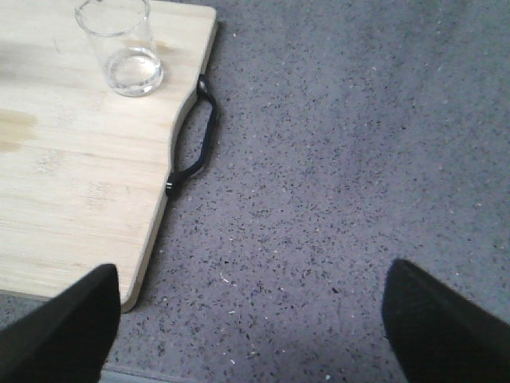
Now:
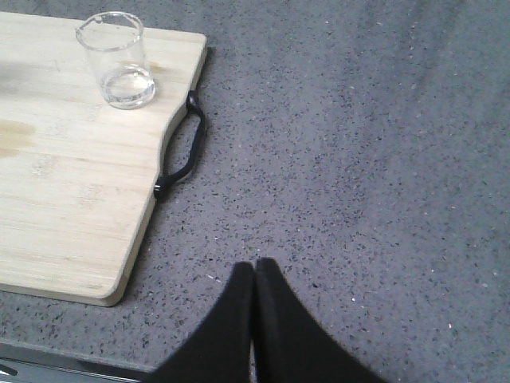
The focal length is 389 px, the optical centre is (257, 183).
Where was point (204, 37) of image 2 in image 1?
[214, 10]
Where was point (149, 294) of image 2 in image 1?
[163, 299]
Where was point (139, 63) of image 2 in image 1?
[144, 44]
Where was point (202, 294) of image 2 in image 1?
[218, 300]
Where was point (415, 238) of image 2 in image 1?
[440, 239]
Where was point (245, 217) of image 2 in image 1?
[261, 216]
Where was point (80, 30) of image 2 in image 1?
[80, 11]
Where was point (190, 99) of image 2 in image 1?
[200, 84]
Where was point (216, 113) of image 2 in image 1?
[228, 99]
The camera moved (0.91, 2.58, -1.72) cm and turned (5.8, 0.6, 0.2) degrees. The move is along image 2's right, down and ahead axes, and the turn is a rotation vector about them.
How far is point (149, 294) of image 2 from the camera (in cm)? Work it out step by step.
Same point in image 1: (163, 299)
Lens distortion: small
With the camera's turn undone = (163, 299) rotated by (-5.8, -0.6, -0.2) degrees = (156, 344)
Disparity in y = 344 - 294 = 50 px
Pixels from centre = 344 - 183 = 161 px
Depth = (focal length * move down - pixels from centre * move ahead) / disparity = (389 * 2.58 - 161 * (-1.72)) / 50 = (1003.62 - (-276.92)) / 50 = 1280.54 / 50 = 25.6 cm
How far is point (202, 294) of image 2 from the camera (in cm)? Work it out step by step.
Same point in image 1: (218, 300)
Lens distortion: small
With the camera's turn undone = (218, 300) rotated by (-5.8, -0.6, -0.2) degrees = (213, 345)
Disparity in y = 345 - 294 = 51 px
Pixels from centre = 345 - 183 = 162 px
Depth = (focal length * move down - pixels from centre * move ahead) / disparity = (389 * 2.58 - 162 * (-1.72)) / 51 = (1003.62 - (-278.64)) / 51 = 1282.26 / 51 = 25.1 cm
